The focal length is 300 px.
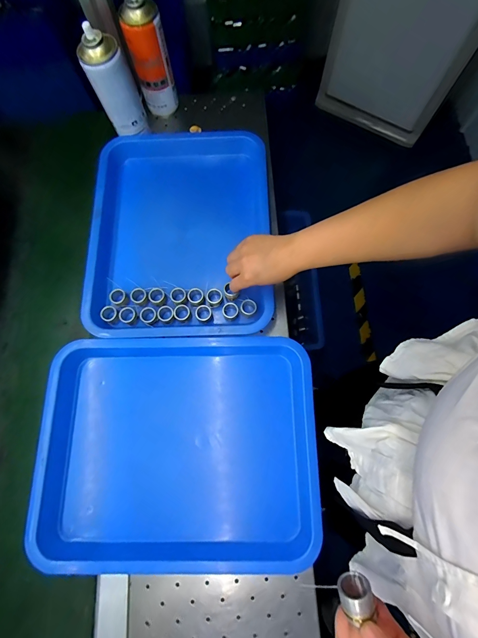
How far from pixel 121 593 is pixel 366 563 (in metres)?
0.317

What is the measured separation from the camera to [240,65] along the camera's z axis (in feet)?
4.512

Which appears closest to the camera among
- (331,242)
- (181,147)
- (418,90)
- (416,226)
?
(416,226)

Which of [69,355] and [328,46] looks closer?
[69,355]

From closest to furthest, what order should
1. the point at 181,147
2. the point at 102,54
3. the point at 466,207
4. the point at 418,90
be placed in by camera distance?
the point at 466,207 < the point at 102,54 < the point at 181,147 < the point at 418,90

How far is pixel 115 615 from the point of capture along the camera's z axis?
38.9 centimetres

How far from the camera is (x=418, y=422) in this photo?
0.928 feet

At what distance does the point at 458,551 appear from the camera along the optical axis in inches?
6.61

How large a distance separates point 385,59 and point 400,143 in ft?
1.151

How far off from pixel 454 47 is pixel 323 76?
1.755 feet

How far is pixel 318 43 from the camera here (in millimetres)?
1375

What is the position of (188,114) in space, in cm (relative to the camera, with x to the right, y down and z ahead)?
(-10.4, -42.1, 62.0)

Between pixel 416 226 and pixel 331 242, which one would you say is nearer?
pixel 416 226

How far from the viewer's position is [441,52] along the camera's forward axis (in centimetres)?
124.5

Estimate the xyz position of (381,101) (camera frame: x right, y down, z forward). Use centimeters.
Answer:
(66.9, -102.6, 141.7)

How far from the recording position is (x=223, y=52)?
1.327 m

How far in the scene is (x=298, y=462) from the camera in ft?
1.407

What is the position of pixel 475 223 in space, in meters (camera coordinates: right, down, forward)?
(0.228, -0.092, 0.291)

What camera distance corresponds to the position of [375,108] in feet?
4.726

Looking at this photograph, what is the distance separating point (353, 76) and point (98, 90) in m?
1.427

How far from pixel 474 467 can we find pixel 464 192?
0.797 ft

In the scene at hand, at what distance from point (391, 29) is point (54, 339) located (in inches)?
69.04

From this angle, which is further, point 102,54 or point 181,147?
point 181,147
